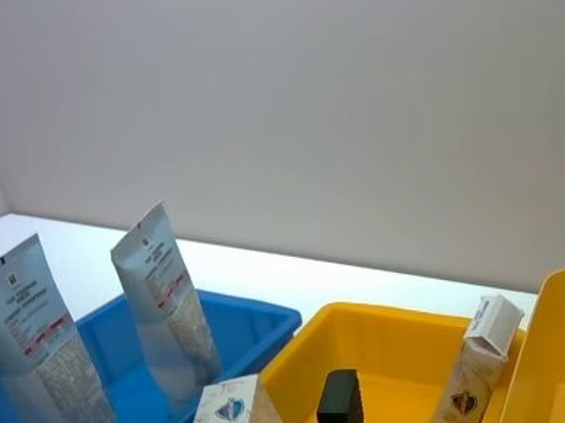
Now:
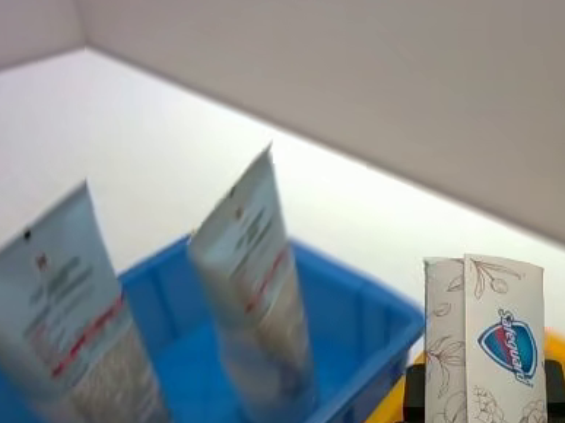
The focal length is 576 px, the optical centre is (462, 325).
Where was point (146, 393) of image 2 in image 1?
[93, 382]
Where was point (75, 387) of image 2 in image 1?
[40, 365]
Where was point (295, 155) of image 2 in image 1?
[199, 253]
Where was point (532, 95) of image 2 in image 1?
[363, 167]
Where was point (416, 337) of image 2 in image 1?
[297, 325]
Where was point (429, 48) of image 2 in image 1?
[285, 151]
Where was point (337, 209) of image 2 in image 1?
[236, 283]
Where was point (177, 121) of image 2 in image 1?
[96, 247]
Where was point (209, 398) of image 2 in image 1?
[144, 415]
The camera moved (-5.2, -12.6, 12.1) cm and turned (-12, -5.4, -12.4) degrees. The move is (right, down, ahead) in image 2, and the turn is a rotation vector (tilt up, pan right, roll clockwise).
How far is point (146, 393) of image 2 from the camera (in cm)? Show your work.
Match in image 1: (93, 382)
Lens distortion: small
With the camera's turn undone = (93, 382) rotated by (12, 5.4, 12.4) degrees = (170, 190)
Parallax in y = 190 - 393 = -203 px
Pixels from centre = 190 - 325 = -135 px
Depth = (focal length * move down - pixels from centre * move ahead) / parallax = (576 * (-12.6) - (-135) * 12.1) / (-203) = (-7257.6 - (-1633.5)) / (-203) = -5624.1 / (-203) = 27.7 cm
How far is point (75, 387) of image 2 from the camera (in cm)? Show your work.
Match in image 1: (40, 365)
Lens distortion: too large to triangulate
Estimated depth ≈ 23.8 cm
